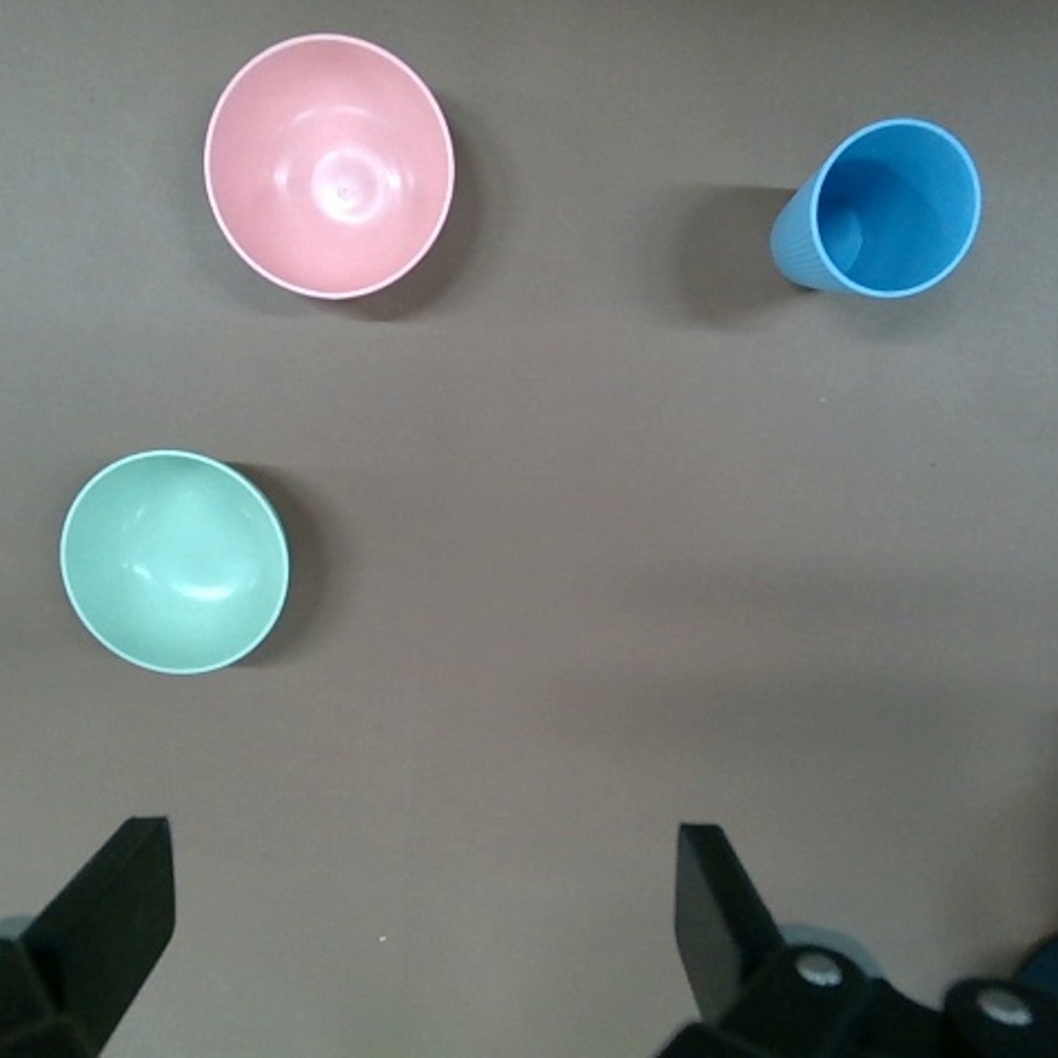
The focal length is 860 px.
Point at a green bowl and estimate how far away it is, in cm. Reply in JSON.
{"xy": [176, 560], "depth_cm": 55.1}
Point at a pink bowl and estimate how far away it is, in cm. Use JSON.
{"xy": [329, 158], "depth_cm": 49.8}
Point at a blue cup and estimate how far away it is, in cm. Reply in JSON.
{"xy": [886, 220], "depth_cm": 48.2}
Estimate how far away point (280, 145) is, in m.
0.488
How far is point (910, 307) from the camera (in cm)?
52.2
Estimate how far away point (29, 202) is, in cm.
51.8
